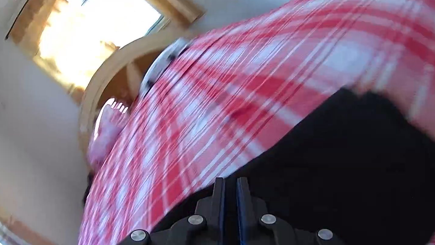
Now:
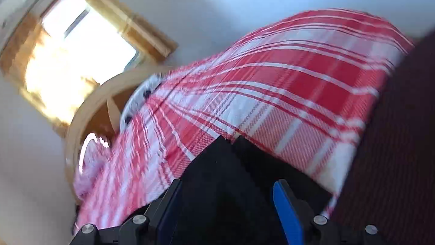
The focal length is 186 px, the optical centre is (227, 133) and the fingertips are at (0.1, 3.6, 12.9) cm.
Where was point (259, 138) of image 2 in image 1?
[390, 94]
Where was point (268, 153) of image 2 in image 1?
[404, 117]
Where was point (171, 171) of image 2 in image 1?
[249, 133]
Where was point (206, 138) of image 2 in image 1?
[308, 90]
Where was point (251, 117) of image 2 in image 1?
[373, 69]
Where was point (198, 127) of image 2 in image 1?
[284, 79]
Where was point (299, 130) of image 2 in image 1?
[429, 96]
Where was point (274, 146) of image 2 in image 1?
[408, 109]
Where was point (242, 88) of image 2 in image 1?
[342, 38]
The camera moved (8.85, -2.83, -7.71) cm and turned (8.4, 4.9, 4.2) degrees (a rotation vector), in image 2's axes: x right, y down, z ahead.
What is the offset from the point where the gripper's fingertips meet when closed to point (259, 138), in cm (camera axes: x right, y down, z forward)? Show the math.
Match in image 1: (390, 94)
Lens distortion: too large to triangulate
Depth ≈ 19.7 cm
Right of the camera = (x - centre x) · depth / focal length = (259 - 227) · 19.7 / 186 = 3.4 cm
Down from the camera = (y - centre y) · depth / focal length = (138 - 133) · 19.7 / 186 = 0.5 cm
From the fingertips = (right, down, depth) - fingertips = (3.4, 0.5, 19.7) - (0.1, 3.6, 12.9) = (3.3, -3.1, 6.8) cm
Would the fingertips close on that exact spot? no
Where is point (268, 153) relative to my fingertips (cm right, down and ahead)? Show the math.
Match in image 1: (404, 117)
Lens distortion: too large to triangulate
Depth ≈ 17.8 cm
Right of the camera = (x - centre x) · depth / focal length = (268 - 227) · 17.8 / 186 = 3.9 cm
Down from the camera = (y - centre y) · depth / focal length = (153 - 133) · 17.8 / 186 = 1.9 cm
From the fingertips = (right, down, depth) - fingertips = (3.9, 1.9, 17.8) - (0.1, 3.6, 12.9) = (3.8, -1.7, 4.9) cm
Would the fingertips close on that exact spot? no
